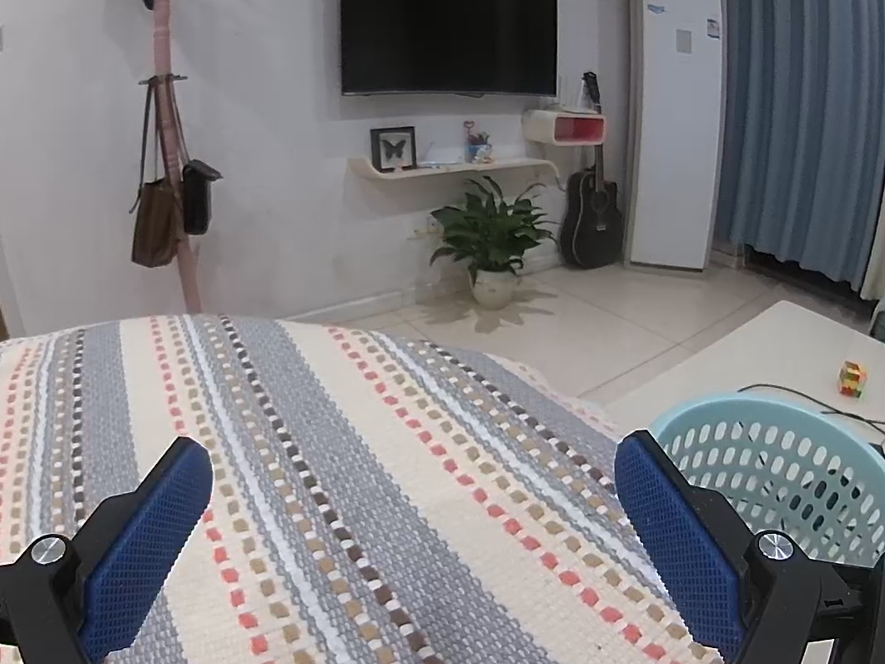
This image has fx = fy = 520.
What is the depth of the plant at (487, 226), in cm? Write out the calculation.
Real size ~ 43.8 cm
Endpoints: (442, 237), (545, 214)
Apparent size = sqrt((545 - 442)**2 + (237 - 214)**2) = 106 px
Distance = focal length * real size / apparent size = 520 * 43.8 / 106 = 214.9 cm
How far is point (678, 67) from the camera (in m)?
2.097
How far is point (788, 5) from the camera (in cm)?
180.2
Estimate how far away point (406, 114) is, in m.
1.917
